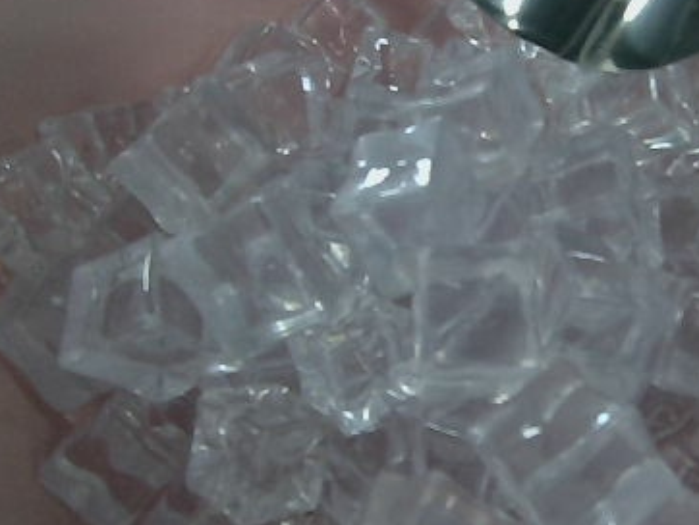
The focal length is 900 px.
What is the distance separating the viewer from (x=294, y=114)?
206mm

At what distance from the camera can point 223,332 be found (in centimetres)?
17.3

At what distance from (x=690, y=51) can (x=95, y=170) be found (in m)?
0.122

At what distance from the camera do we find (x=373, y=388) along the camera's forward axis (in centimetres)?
16.3

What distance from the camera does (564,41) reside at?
13.1 centimetres

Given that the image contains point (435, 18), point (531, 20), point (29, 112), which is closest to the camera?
point (531, 20)

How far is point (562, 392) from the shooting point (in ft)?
0.491

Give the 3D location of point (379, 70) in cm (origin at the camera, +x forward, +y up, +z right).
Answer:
(21.7, 4.6, 0.7)

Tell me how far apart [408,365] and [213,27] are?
106 mm

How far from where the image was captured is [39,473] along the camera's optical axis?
0.538ft

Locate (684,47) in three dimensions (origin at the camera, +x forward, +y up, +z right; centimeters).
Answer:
(13.0, 3.2, 5.0)

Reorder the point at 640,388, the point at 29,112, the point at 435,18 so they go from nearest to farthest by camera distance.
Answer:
the point at 640,388, the point at 29,112, the point at 435,18

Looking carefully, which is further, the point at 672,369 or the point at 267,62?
the point at 267,62

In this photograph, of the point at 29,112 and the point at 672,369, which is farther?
the point at 29,112

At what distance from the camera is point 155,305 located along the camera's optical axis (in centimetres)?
17.5

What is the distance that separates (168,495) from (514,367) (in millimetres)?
69

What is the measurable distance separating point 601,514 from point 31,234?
0.395 ft

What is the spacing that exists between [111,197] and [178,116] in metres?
0.022

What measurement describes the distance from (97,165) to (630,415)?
120 millimetres

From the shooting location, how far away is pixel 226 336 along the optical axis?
0.173m

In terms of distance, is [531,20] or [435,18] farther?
[435,18]

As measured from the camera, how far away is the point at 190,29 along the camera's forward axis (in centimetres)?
21.9

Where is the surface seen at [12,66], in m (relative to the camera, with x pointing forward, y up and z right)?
(0.190, 0.040, -0.068)
